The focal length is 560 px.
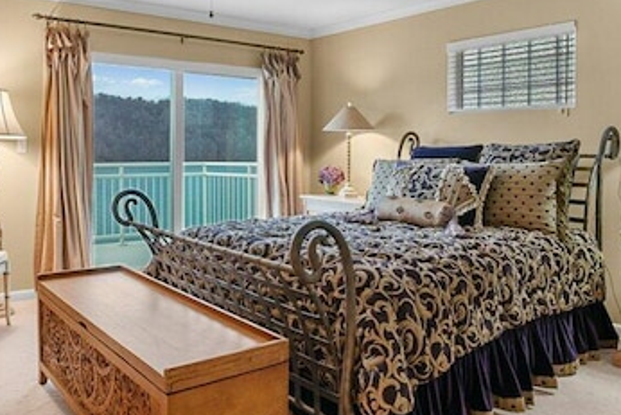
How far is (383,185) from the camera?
406cm

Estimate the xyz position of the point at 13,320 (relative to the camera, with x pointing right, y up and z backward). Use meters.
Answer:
(-2.16, -0.83, -3.91)

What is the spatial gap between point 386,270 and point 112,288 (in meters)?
1.37

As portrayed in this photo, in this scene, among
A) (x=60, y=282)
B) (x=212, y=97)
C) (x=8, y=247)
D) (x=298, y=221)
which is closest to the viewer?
(x=60, y=282)

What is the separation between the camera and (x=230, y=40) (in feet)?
18.1

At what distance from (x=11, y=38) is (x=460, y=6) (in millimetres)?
3754

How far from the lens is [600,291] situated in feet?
12.5

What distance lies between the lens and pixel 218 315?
239 cm

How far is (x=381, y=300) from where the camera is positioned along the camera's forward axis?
233 centimetres

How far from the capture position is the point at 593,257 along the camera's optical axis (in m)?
3.71

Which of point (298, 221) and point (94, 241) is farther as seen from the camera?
point (94, 241)

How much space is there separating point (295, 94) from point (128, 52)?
1.89 m

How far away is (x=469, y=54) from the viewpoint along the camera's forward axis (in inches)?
193

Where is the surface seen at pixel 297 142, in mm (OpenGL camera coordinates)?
(-165, 703, -6060)

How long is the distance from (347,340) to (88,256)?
305cm

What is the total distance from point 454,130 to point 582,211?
3.84ft

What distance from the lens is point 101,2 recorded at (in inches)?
180

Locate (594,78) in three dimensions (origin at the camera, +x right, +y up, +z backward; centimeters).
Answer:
(195, 92, -422)

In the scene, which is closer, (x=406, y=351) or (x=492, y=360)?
(x=406, y=351)

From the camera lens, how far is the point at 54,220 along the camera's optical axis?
4348 millimetres

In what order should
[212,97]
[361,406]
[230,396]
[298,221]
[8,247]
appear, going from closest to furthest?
[230,396]
[361,406]
[298,221]
[8,247]
[212,97]

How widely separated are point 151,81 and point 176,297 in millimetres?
3053

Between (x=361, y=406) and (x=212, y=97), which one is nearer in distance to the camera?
(x=361, y=406)
